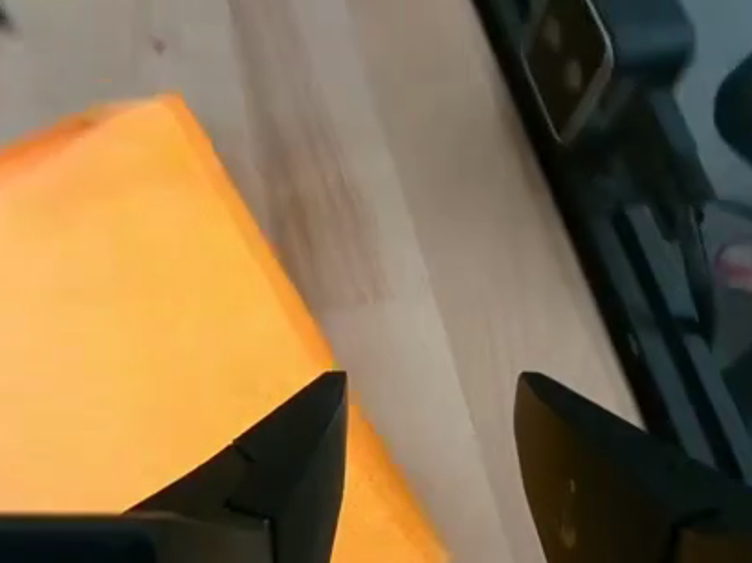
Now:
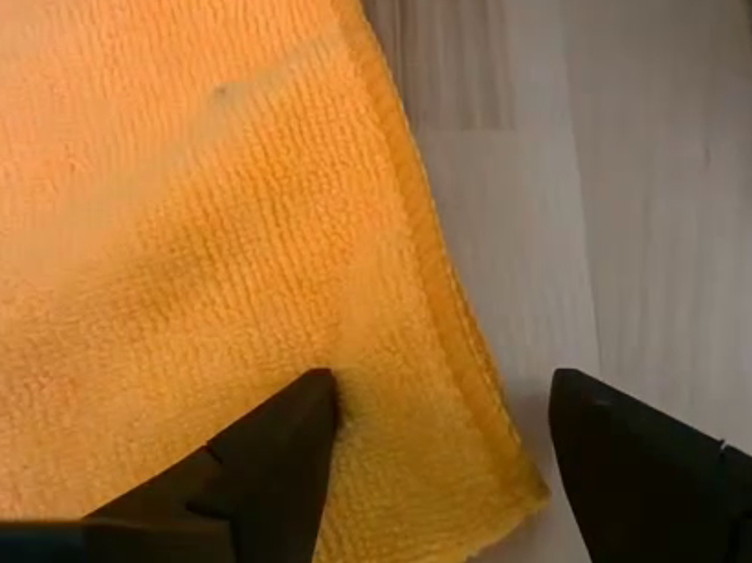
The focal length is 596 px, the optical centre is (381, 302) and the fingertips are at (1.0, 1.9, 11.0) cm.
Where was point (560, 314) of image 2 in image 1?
[447, 438]
